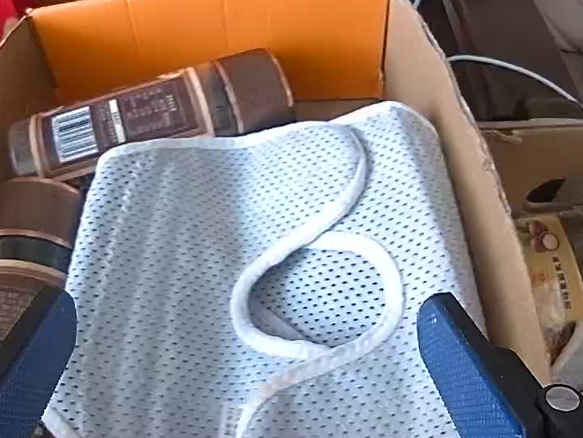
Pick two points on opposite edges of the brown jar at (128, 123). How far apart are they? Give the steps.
Actual size ≈ 15.9 cm
Opposite edges: (9, 155), (286, 82)
Size in pixels = √((286 − 9)² + (155 − 82)²) = 286 px
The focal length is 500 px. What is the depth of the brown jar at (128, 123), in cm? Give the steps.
Distance from the camera = focal length × actual size ÷ size in pixels = 500 × 15.9 ÷ 286 = 27.8 cm
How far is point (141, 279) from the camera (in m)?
0.204
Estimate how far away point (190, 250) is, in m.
0.222
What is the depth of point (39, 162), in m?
0.250
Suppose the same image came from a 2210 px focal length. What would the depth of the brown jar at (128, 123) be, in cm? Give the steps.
Distance from the camera = focal length × actual size ÷ size in pixels = 2210 × 15.9 ÷ 286 = 122.9 cm
